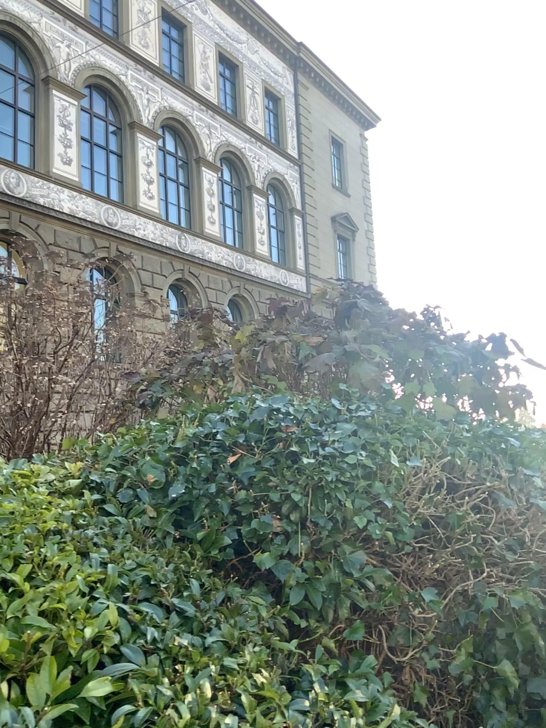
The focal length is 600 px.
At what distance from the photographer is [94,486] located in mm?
1898

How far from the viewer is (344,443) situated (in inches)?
78.6

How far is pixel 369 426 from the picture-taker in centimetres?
223

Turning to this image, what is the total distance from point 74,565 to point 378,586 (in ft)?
2.97

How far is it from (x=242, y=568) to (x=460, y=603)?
0.74 metres

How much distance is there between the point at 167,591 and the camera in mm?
1495

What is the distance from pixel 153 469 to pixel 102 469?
17cm

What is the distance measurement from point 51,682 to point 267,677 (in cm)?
48

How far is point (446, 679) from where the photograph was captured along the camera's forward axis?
189 centimetres

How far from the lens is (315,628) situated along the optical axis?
1.65m

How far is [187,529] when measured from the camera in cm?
184

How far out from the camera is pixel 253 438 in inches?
79.0

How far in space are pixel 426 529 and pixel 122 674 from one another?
48.3 inches

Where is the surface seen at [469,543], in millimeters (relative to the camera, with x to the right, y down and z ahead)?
(676, 641, 2064)

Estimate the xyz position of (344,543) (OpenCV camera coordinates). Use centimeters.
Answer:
(22, 57, 185)

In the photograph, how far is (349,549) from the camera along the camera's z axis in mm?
1821

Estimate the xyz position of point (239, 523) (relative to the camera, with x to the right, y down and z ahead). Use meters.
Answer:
(-0.10, 0.52, 1.88)
